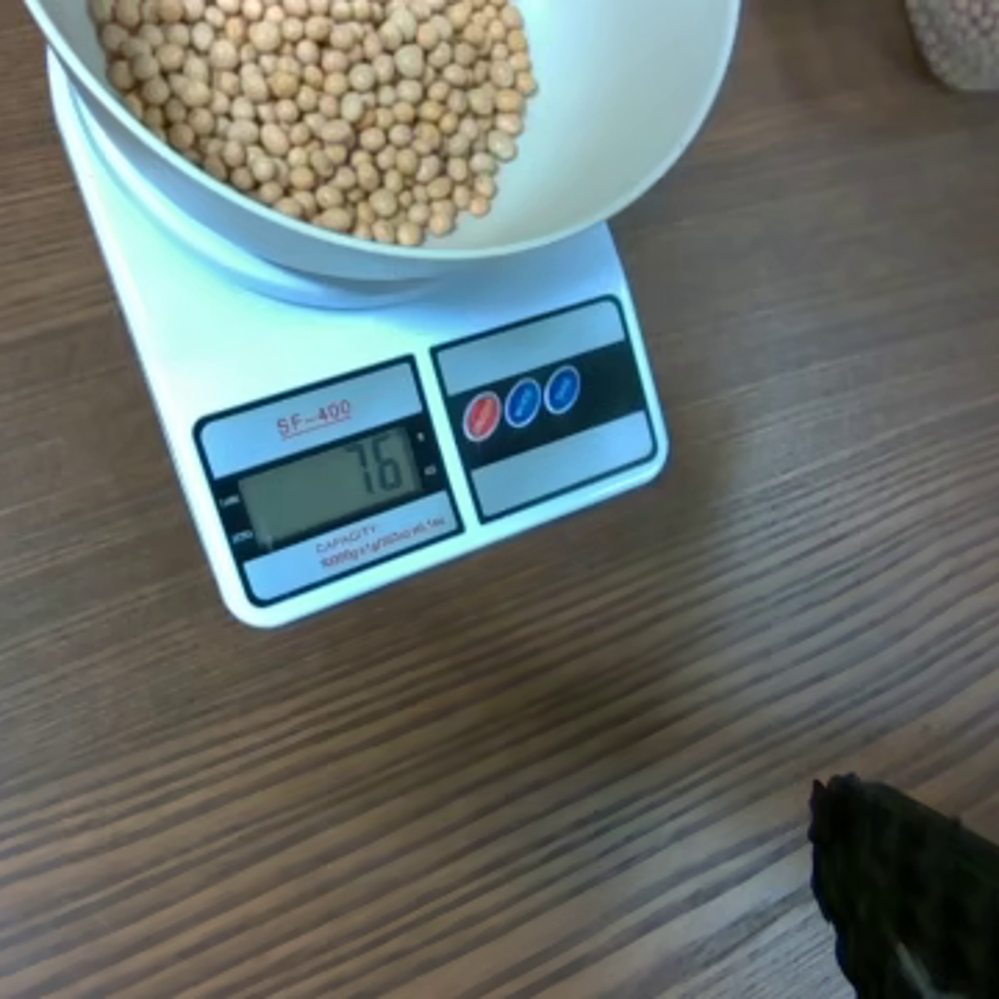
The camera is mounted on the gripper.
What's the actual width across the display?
0.020 metres
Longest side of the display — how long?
0.050 metres
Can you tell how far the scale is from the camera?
0.264 metres
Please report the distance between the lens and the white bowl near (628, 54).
0.235 metres
